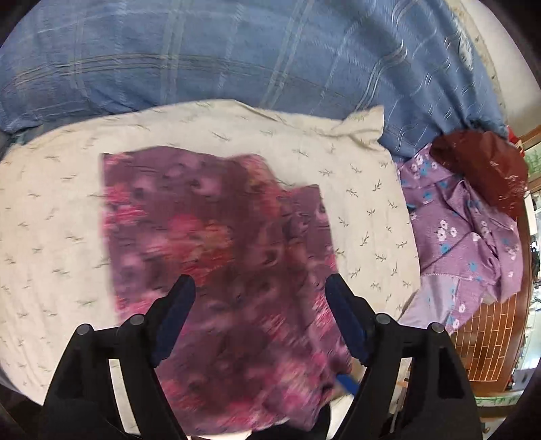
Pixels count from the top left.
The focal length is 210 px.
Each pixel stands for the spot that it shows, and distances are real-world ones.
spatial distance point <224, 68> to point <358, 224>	30 cm
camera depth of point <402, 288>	31 cm
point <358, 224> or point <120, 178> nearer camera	Point <120, 178>
